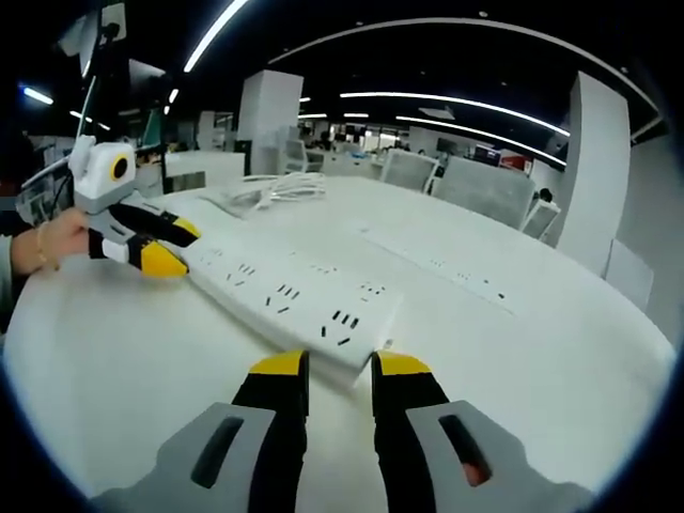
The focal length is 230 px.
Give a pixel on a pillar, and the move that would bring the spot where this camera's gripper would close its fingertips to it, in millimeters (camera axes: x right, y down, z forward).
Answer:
(267, 118), offset (-1463, -2828, 3625)

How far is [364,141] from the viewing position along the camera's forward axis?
4.569 metres

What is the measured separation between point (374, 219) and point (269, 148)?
441.1cm

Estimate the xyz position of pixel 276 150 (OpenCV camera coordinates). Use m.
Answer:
(-1.285, -2.137, 4.066)

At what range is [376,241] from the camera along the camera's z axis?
332 millimetres

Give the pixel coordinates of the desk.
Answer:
[556,363]

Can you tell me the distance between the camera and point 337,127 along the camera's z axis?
4.588 metres

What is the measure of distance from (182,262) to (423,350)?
0.227 metres

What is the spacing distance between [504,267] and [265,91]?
4.916 metres

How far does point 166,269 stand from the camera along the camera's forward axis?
15.9cm

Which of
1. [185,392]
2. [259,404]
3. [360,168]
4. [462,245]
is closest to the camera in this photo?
[259,404]

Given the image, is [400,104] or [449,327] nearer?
[449,327]

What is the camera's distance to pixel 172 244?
20.4cm

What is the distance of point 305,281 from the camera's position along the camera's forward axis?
0.560 feet

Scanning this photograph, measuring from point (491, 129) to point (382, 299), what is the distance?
5.343 meters

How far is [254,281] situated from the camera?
6.56 inches

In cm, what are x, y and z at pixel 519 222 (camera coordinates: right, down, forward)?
(69.3, -13.0, 66.4)

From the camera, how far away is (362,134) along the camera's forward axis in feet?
14.490

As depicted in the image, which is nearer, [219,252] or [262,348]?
[262,348]
